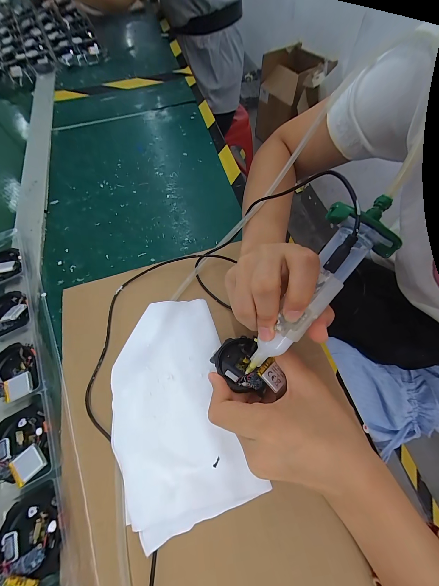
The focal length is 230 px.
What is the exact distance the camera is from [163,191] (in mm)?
349

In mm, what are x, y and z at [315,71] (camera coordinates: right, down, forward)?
(508, -1170, 1218)

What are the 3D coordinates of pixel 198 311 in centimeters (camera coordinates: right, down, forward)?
(-2.3, 2.0, 25.1)

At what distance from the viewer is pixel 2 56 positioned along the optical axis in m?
0.559

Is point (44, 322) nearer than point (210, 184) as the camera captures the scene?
Yes

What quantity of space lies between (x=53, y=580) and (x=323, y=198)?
4.350 feet

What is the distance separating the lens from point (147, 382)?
22.2cm

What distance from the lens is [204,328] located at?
0.796 feet

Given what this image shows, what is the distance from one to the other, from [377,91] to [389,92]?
1.0 centimetres

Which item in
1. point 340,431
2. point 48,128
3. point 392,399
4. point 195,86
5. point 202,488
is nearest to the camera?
point 340,431

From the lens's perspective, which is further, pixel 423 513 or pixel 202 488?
pixel 423 513

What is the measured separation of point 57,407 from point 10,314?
0.117 metres

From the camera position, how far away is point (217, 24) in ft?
2.238

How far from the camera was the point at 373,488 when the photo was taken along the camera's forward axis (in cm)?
14.7

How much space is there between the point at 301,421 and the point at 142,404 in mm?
142

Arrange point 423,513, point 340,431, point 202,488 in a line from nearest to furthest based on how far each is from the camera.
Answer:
point 340,431 < point 202,488 < point 423,513

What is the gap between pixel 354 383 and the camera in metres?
0.318

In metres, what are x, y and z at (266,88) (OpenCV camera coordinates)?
(0.272, -1.194, 1.346)

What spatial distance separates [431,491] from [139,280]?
111.6 centimetres

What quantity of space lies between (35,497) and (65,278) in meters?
0.217

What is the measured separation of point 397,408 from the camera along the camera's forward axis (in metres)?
0.308

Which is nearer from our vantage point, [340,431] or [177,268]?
[340,431]

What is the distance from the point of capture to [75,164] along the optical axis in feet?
1.294
